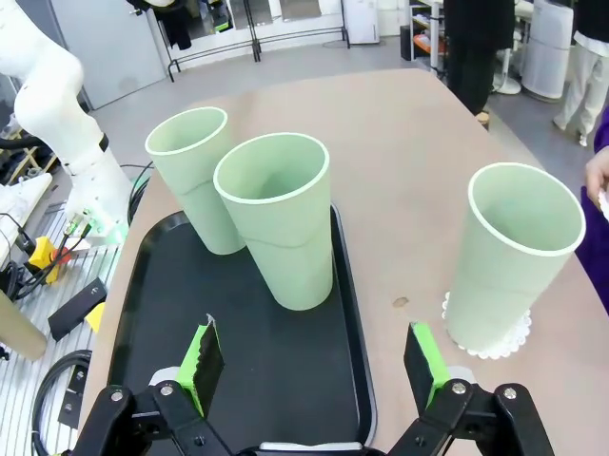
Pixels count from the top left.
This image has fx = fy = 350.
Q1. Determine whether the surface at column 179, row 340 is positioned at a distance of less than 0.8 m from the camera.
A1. Yes

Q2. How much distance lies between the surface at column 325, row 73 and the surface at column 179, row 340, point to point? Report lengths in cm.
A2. 298.5

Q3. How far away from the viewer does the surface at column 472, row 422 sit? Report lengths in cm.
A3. 8.5

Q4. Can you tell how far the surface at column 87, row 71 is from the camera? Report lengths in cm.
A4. 308.8

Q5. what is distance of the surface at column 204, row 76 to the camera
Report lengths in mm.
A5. 3344

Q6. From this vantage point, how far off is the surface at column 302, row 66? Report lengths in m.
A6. 3.058

